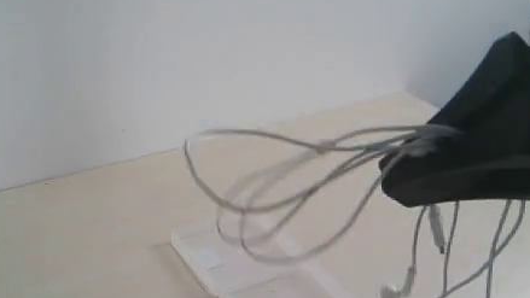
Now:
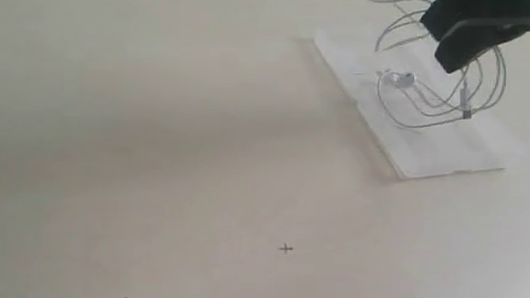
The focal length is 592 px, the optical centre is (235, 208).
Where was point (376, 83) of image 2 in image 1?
[233, 272]
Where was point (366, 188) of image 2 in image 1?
out of view
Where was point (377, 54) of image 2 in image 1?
[231, 241]
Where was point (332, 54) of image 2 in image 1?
[190, 253]
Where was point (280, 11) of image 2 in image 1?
[137, 220]
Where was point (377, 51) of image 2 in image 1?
[230, 238]
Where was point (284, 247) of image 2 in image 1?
out of view
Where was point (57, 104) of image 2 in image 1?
out of view
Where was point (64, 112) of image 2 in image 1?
out of view
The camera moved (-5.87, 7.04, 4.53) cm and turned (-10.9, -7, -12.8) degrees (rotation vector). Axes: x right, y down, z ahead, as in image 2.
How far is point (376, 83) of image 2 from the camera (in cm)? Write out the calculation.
Match in image 1: (233, 272)
Lens distortion: small
Without the rotation = (233, 272) rotated by (10.9, 7, 12.8) degrees = (304, 166)
Disparity in y = 166 - 83 = 83 px
Pixels from centre = 166 - 208 = -42 px
Depth = (focal length * move down - pixels from centre * move ahead) / disparity = (592 * 7.04 - (-42) * 4.53) / 83 = (4167.68 - (-190.26)) / 83 = 4357.94 / 83 = 52.5 cm
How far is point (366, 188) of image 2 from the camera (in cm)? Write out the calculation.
Match in image 1: out of view, so can't triangulate
Estimated depth: about 44.0 cm
